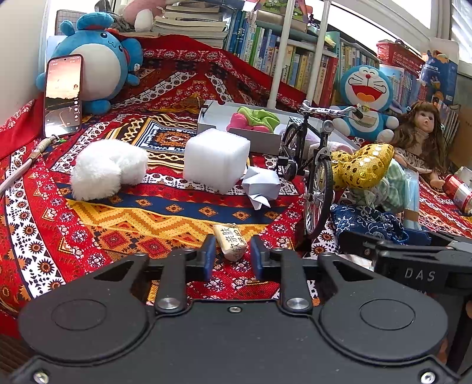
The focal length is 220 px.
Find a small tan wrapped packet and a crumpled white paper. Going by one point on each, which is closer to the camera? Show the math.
Small tan wrapped packet: at (230, 242), depth ≈ 16.1 cm
Crumpled white paper: at (260, 186), depth ≈ 22.6 cm
Compare the depths: 16.1 < 22.6
Answer: small tan wrapped packet
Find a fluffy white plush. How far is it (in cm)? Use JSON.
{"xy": [107, 168], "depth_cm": 18.8}
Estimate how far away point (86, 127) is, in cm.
33.5
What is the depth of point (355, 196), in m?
0.225
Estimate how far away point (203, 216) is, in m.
0.203
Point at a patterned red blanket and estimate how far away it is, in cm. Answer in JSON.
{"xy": [124, 219], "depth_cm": 17.8}
